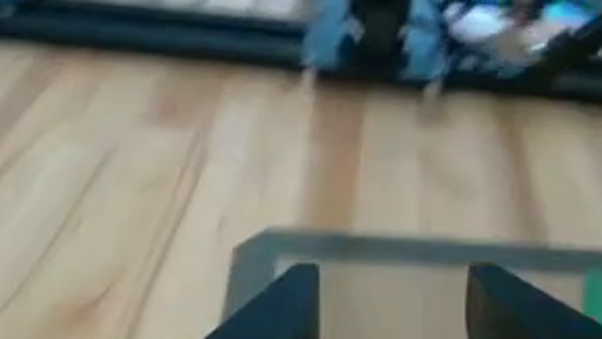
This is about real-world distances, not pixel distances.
Point x=52, y=82 lies at a distance from point x=15, y=84 of about 3.0 cm.
Point x=11, y=310 is at a depth of 38.3 cm.
From where the picture was taken, point x=341, y=82 is about 60.6 cm away.
